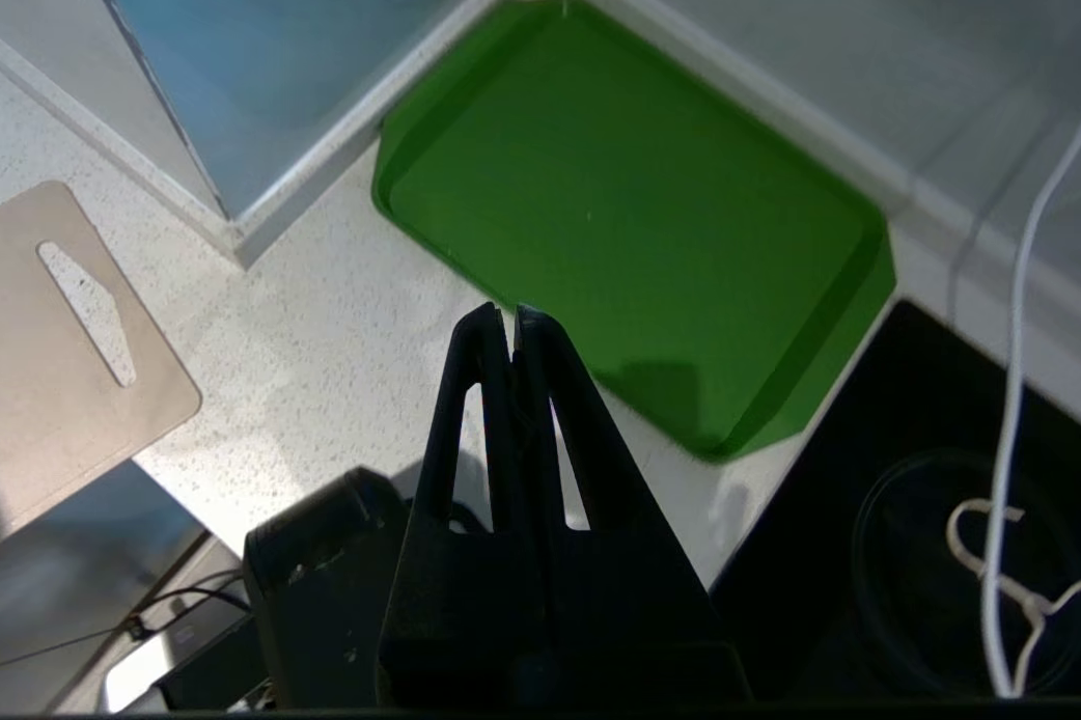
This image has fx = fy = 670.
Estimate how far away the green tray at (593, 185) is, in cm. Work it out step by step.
Physical size ≈ 43.1 cm
Endpoints: (436, 67), (839, 370)
Size in pixels = sqrt((839 - 436)^2 + (370 - 67)^2) = 504 px
Distance from the camera = focal length * physical size / size in pixels = 670 * 43.1 / 504 = 57.3 cm
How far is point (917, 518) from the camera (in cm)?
49.9
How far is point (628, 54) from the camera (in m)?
0.61
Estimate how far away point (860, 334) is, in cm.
53.0
